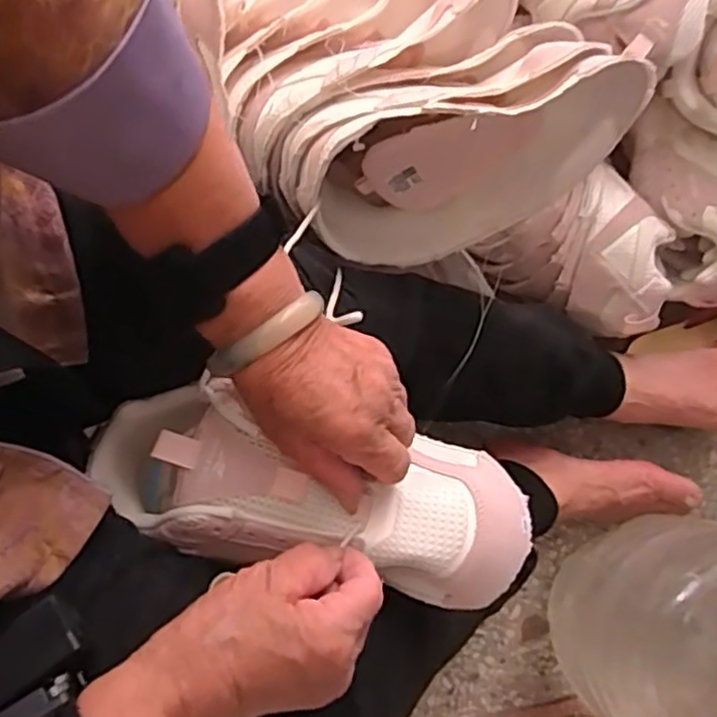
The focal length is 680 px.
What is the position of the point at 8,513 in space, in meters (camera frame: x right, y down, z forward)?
(-0.165, 0.073, 0.323)

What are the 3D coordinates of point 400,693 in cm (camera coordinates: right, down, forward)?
(2.5, 19.8, 40.6)

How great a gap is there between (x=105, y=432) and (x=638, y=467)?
0.495 m

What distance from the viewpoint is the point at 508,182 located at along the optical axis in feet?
1.650

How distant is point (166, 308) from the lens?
0.392 metres

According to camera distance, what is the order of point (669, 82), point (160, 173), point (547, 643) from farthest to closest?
1. point (547, 643)
2. point (669, 82)
3. point (160, 173)

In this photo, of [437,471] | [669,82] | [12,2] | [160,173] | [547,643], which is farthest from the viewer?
[547,643]

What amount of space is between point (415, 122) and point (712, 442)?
1.635 ft

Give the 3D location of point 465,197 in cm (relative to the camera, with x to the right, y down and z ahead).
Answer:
(8.2, -12.3, 52.0)

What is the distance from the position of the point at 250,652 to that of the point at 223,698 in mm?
20

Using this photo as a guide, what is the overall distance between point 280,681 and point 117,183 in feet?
0.696

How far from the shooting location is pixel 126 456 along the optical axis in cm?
40.4

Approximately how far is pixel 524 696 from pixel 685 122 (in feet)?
1.905

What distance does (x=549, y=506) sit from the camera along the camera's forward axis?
621mm

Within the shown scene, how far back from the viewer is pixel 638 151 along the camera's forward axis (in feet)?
2.245

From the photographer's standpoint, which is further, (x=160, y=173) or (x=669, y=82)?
(x=669, y=82)

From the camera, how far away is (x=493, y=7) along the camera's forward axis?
47.7 centimetres

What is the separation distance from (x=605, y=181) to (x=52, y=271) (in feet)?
1.636

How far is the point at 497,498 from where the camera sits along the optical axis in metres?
0.375

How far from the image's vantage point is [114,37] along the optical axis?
0.234 m

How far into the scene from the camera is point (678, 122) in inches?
25.85

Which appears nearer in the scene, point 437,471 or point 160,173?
point 160,173

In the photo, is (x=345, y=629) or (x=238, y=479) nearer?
(x=345, y=629)
